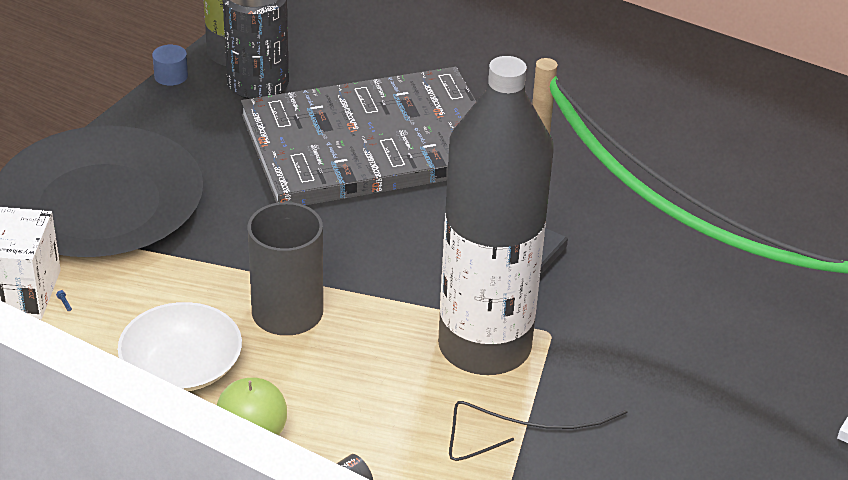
**depth check: the book @ (x=357, y=135) vs the bottle @ (x=494, y=226), which is farther
Reply in plain English.**
The book lies farther out.

**depth check: the spot at (x=292, y=350) vs the spot at (x=78, y=24), which is farther
Reply in plain English.**
The spot at (x=78, y=24) lies farther out.

**depth check: the spot at (x=519, y=311) vs the spot at (x=810, y=120), which is farther
Reply in plain English.**
The spot at (x=810, y=120) lies farther out.

